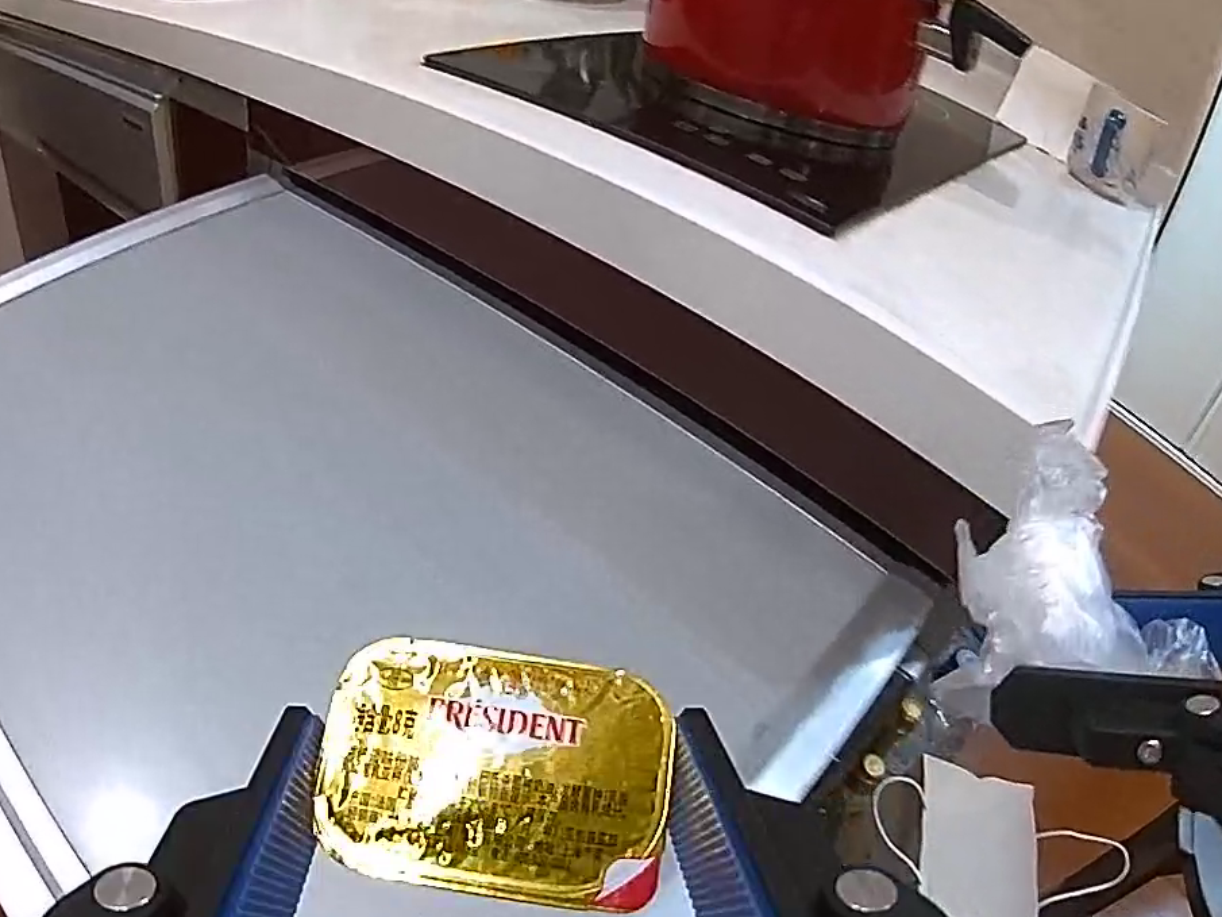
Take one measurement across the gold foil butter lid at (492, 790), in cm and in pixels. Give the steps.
Real span ≈ 3.4 cm
Edges: (476, 894), (514, 654)
Span in pixels = sqrt((514 - 476)^2 + (894 - 654)^2) = 243 px
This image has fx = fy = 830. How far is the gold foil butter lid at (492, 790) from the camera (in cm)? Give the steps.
Depth = focal length * real span / span in pixels = 830 * 3.4 / 243 = 11.6 cm
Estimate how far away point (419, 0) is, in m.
0.644
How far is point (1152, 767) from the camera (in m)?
0.116
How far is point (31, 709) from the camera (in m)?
0.284
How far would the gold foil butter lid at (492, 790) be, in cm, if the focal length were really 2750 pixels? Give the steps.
Depth = focal length * real span / span in pixels = 2750 * 3.4 / 243 = 38.5 cm
